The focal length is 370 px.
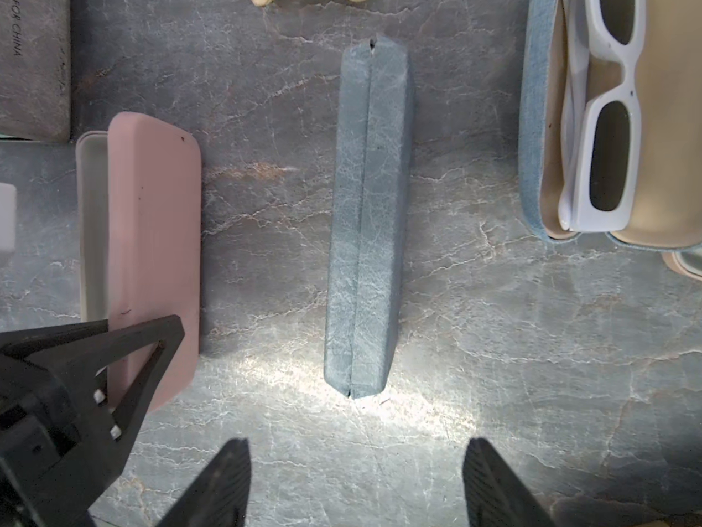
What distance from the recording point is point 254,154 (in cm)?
25.9

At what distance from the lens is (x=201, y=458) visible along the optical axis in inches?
11.55

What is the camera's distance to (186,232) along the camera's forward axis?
0.811 feet

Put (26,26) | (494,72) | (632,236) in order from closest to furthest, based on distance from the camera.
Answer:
(632,236), (494,72), (26,26)

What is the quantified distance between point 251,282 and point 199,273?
0.126ft

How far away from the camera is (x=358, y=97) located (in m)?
0.176

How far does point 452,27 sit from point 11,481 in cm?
28.7

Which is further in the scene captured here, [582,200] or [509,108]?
[509,108]

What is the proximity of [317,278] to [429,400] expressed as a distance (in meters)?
0.106

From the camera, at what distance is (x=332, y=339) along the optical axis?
0.191 metres

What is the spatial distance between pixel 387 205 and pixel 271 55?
147mm

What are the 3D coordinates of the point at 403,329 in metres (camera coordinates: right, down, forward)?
(0.035, 0.040, 0.247)

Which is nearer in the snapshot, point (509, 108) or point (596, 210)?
point (596, 210)

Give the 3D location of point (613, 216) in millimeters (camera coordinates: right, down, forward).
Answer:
(136, -23, 192)

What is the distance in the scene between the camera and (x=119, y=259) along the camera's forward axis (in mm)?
201

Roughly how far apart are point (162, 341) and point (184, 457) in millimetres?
129

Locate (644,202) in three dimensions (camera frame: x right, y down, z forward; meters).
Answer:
(0.153, -0.030, 0.193)

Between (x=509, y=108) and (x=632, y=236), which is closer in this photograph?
(x=632, y=236)

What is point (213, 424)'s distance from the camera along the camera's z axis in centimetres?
28.8

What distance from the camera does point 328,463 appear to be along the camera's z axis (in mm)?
269

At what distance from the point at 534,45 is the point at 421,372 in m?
0.183

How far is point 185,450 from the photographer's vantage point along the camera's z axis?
296mm

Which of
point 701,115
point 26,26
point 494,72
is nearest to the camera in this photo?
point 701,115
